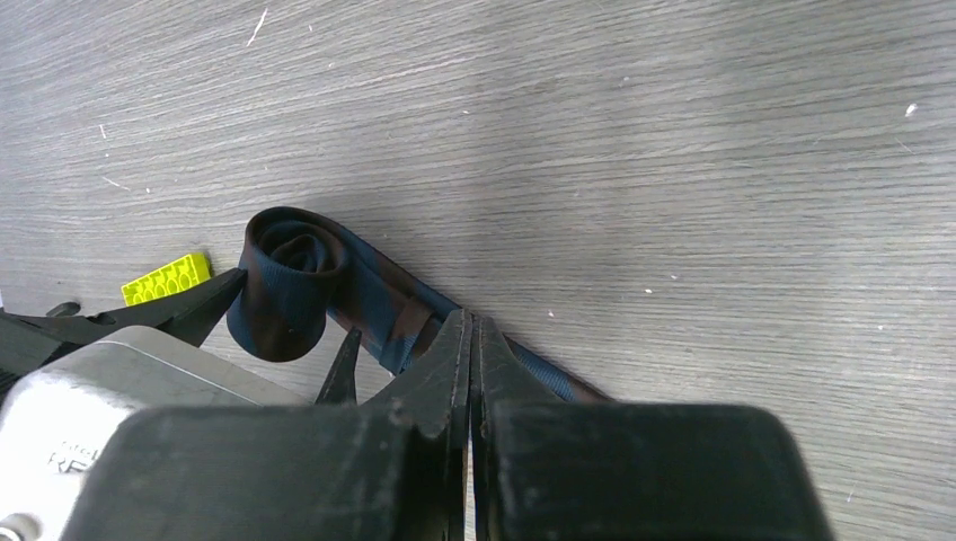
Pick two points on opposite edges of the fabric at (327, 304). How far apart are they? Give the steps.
True size ≈ 7.2 cm
Edges: (291, 360), (368, 244)
Size in pixels = sqrt((368 - 291)^2 + (360 - 244)^2) = 139 px
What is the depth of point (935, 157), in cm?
15.7
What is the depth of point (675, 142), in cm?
19.1
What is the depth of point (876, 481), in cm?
17.8
